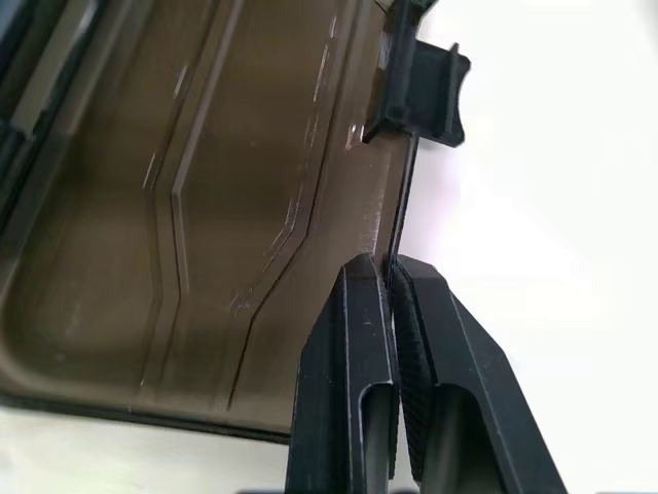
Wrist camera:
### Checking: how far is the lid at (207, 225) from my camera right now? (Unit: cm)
11.0

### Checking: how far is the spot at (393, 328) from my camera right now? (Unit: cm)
7.6

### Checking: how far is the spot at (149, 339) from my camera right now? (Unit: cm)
10.2

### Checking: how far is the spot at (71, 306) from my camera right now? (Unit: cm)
10.1

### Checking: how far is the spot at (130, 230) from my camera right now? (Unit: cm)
10.8

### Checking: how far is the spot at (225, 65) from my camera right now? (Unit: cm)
12.2

